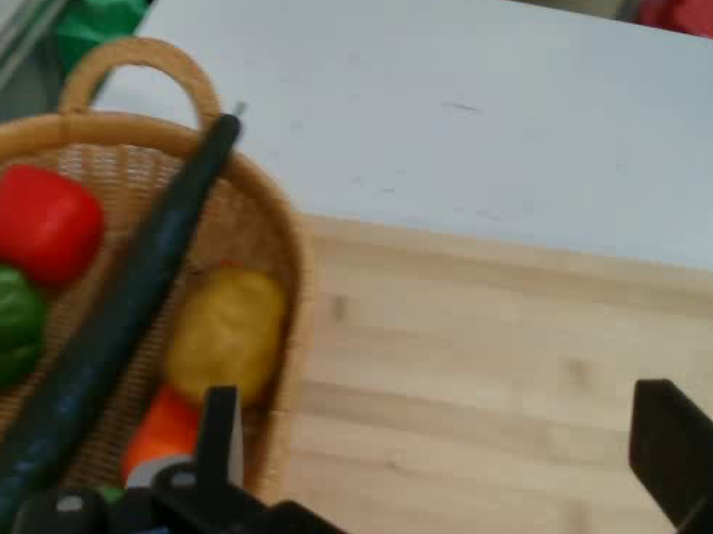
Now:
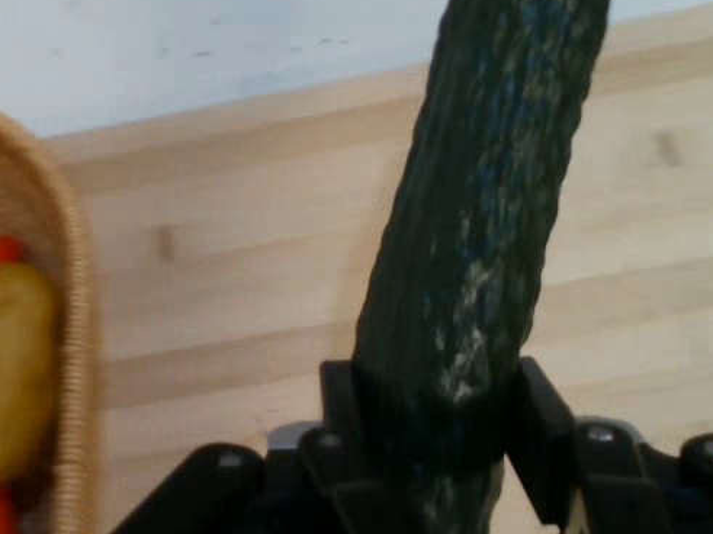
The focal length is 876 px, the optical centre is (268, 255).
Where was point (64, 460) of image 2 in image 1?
[280, 409]
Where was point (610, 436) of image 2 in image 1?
on the gripper
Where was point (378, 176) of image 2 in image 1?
[508, 313]
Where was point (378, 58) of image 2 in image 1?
[521, 235]
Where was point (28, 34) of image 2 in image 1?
[257, 134]
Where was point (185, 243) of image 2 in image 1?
[350, 313]
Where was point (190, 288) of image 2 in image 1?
[348, 345]
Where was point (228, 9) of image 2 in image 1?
[414, 165]
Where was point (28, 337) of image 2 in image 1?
[268, 321]
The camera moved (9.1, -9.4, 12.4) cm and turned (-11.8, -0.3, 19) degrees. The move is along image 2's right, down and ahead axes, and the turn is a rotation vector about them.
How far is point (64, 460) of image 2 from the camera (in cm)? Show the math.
Same point in image 1: (280, 409)
Lens distortion: small
Corrected for the turn = (280, 409) rotated by (11.8, 0.3, -19) degrees = (304, 217)
Parallax in y = 217 - 460 = -243 px
Pixels from centre = 217 - 255 = -38 px
Depth = (focal length * move down - pixels from centre * move ahead) / parallax = (876 * (-9.4) - (-38) * 12.4) / (-243) = (-8234.4 - (-471.2)) / (-243) = -7763.2 / (-243) = 31.9 cm
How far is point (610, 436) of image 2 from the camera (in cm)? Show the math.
Same point in image 1: it moves with the camera, so can't triangulate
Depth: about 13.5 cm
